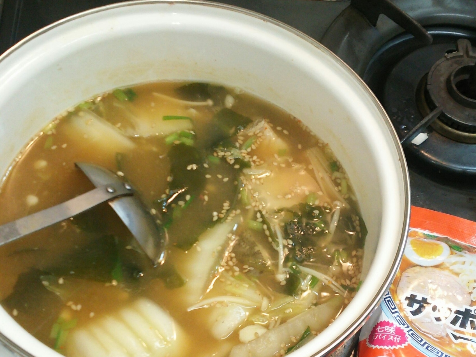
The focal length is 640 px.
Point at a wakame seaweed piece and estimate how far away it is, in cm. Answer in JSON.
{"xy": [207, 205], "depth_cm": 34.2}
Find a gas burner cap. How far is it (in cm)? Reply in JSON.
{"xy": [468, 95], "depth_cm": 36.1}
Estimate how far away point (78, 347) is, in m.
0.293
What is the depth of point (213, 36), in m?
0.329
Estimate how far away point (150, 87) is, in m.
0.364
